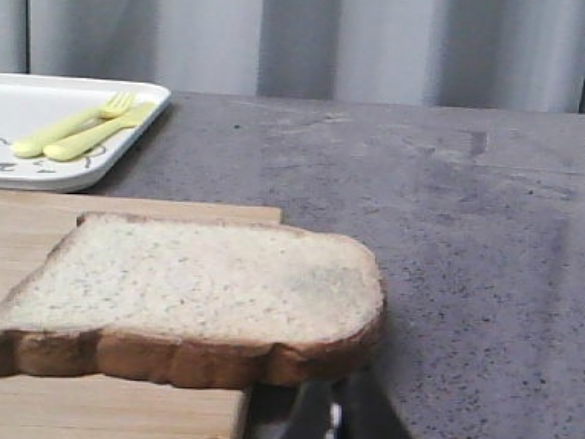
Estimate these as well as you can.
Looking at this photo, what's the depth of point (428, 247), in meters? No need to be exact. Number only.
0.41
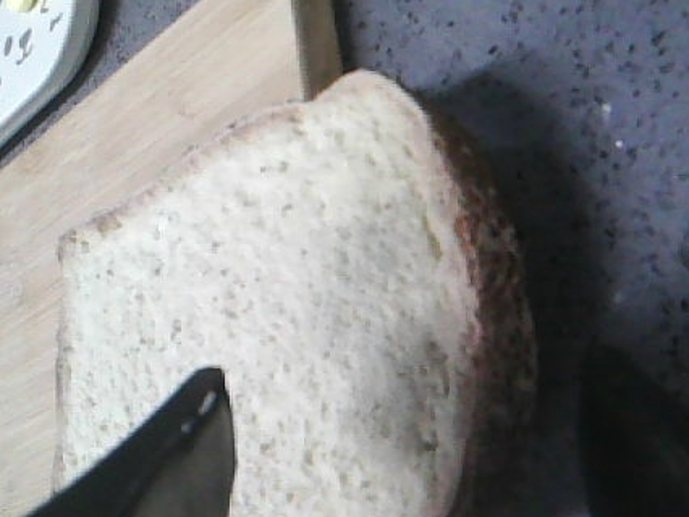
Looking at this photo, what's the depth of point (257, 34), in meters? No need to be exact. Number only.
0.22
